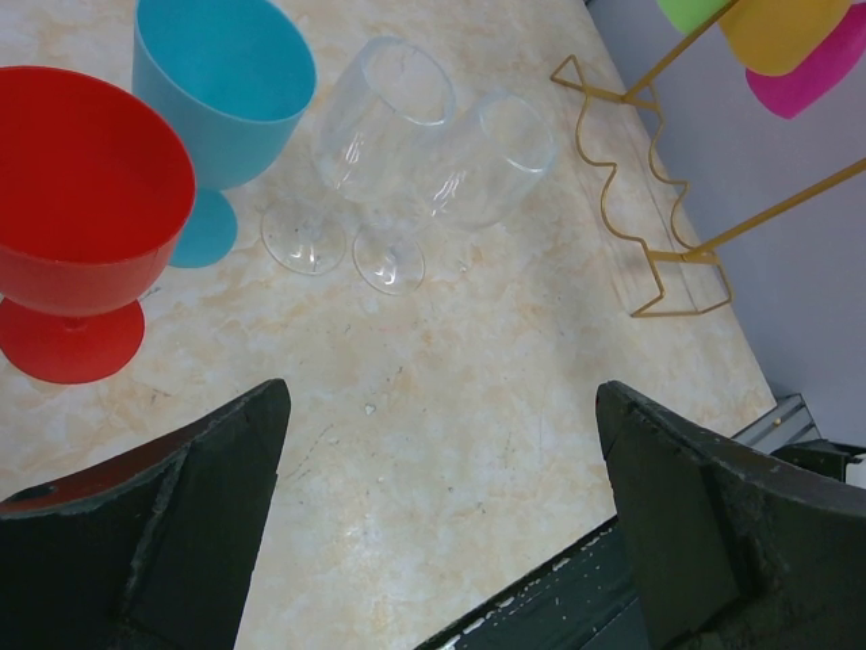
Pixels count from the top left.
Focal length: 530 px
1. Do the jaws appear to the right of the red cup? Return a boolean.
True
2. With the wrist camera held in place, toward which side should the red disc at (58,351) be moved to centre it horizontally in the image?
Right
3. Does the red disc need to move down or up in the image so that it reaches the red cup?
Up
